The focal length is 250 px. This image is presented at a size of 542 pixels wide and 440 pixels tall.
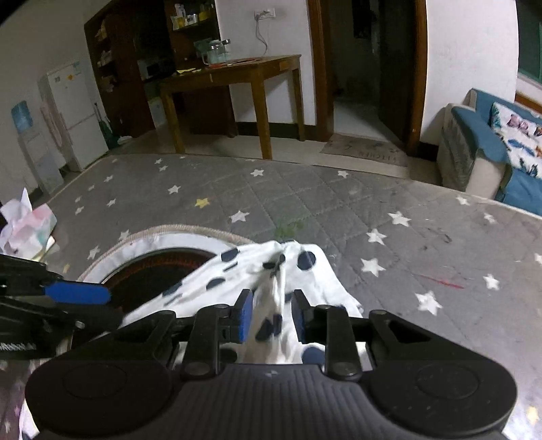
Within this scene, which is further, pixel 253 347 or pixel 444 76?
pixel 444 76

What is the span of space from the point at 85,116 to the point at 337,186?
132.89 inches

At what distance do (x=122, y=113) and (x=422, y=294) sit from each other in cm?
381.4

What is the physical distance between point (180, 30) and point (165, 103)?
122.7 cm

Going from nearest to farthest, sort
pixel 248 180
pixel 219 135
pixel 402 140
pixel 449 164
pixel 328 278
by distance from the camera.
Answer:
1. pixel 328 278
2. pixel 248 180
3. pixel 449 164
4. pixel 402 140
5. pixel 219 135

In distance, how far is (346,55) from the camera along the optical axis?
2.721 meters

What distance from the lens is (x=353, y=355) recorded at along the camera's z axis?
61 millimetres

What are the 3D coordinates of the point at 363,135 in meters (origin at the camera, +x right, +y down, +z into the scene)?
(0.843, -0.898, 2.071)

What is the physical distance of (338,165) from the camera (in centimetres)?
171.2

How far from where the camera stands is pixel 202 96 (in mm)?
2155

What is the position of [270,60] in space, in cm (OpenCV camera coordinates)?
(-0.5, -99.6, 119.9)

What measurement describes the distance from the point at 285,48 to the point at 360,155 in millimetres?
1050

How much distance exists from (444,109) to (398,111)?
546 millimetres

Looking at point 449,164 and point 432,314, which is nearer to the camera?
point 432,314

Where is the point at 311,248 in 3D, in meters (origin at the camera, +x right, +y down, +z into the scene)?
(0.038, 0.014, 0.241)

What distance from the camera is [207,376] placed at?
52mm

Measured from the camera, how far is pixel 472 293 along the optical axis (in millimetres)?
198

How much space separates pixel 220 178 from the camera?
16.31 inches

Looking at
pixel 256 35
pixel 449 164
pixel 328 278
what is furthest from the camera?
pixel 256 35

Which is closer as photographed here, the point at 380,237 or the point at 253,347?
the point at 253,347

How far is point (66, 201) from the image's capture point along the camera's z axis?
0.466m

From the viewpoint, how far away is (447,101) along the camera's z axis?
1310 millimetres

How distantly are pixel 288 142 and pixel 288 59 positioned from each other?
0.770m
